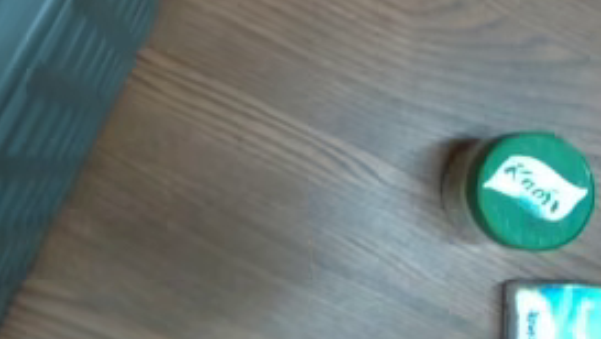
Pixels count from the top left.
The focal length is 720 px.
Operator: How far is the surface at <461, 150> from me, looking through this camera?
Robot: 0.472 m
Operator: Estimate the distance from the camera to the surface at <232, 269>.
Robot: 0.466 m
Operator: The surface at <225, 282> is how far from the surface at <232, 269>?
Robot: 0.009 m
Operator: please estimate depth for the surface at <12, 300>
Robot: 0.459 m
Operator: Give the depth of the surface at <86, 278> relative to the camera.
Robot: 0.464 m
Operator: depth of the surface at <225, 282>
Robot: 0.466 m
